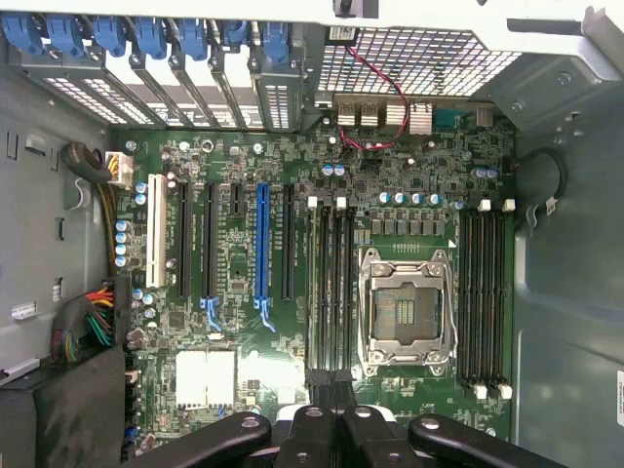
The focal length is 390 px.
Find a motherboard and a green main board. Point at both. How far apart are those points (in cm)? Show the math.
Motherboard: pixel (283, 255), depth ≈ 30.9 cm
Green main board: pixel (269, 375), depth ≈ 30.9 cm
Difference across the image ≈ 9.8 cm
Depth difference = 30.9 − 30.9 = 0.0 cm
Straight-line distance = √(difference across the image² + depth difference²) = √(9.8² + 0.0²) = 9.8 cm
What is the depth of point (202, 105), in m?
0.254
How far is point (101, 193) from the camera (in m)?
0.289
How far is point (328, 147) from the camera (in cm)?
31.3
